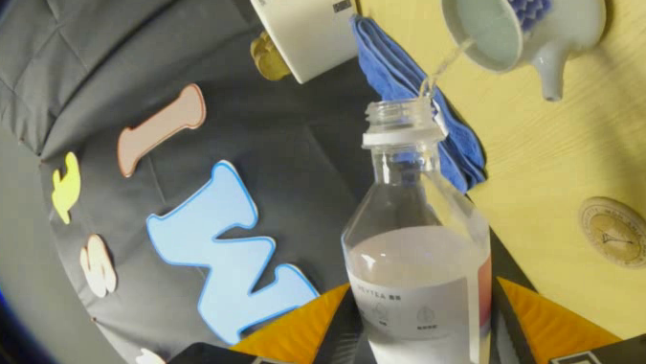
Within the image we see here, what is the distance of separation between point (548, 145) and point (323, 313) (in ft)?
0.887

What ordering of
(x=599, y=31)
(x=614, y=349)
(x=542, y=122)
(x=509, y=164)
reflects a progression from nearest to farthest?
(x=614, y=349), (x=599, y=31), (x=542, y=122), (x=509, y=164)

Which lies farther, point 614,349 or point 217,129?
point 217,129

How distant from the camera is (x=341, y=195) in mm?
584

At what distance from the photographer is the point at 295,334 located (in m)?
0.100

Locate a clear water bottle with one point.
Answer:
(419, 273)

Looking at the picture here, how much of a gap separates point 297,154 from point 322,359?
0.543 meters

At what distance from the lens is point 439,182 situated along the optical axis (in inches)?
4.18

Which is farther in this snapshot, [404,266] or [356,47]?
[356,47]

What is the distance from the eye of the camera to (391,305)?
0.328ft

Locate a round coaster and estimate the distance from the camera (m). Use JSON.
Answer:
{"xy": [618, 234], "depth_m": 0.186}

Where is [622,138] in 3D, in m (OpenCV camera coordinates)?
(0.206, -0.031, 0.135)

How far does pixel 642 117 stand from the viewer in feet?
0.351

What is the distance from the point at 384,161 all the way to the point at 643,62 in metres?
0.164

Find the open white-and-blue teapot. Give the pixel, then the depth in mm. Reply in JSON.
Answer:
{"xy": [541, 0], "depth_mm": 83}

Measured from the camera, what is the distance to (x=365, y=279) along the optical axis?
4.18 inches

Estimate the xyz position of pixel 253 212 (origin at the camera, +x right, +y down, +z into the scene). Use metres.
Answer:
(-0.145, 0.070, 0.612)

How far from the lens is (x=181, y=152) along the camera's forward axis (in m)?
0.678

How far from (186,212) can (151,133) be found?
0.838ft

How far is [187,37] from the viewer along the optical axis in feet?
1.683
